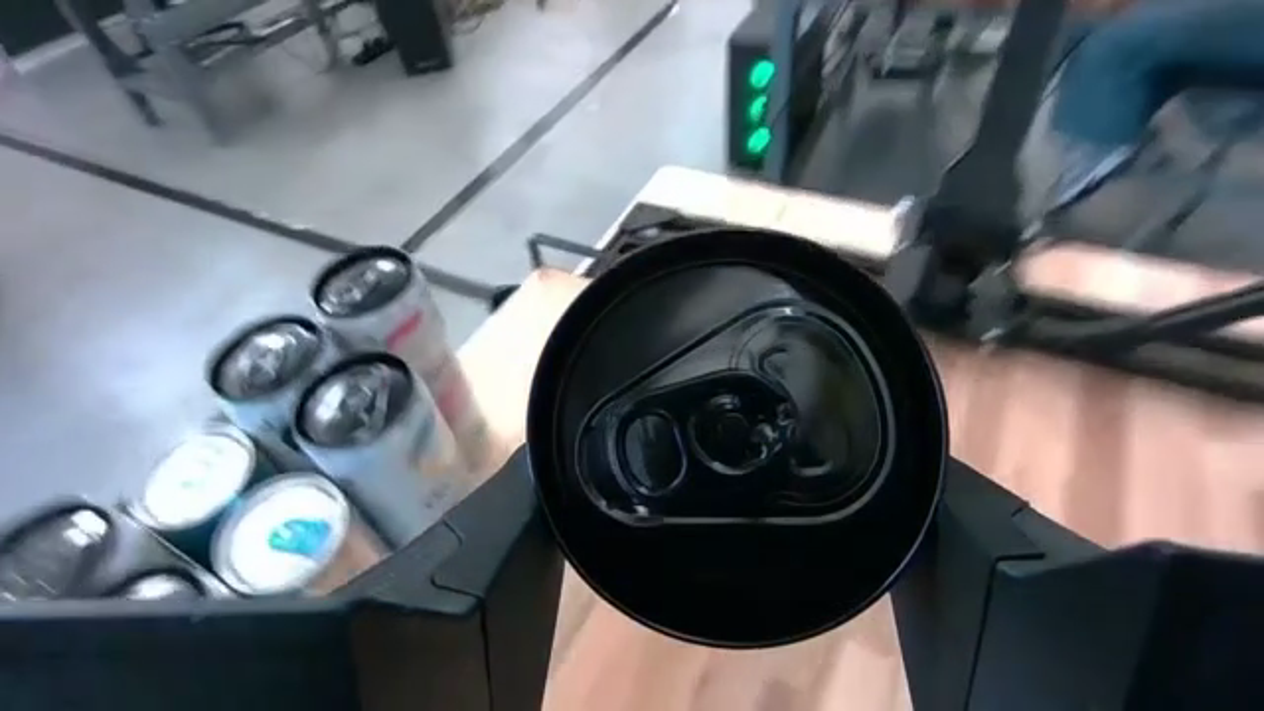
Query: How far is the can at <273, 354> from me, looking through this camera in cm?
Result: 30.0
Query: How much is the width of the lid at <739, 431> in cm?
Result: 5.4
